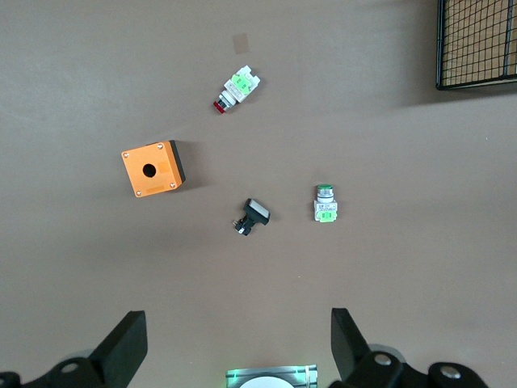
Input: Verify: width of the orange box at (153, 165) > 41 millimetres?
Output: Yes
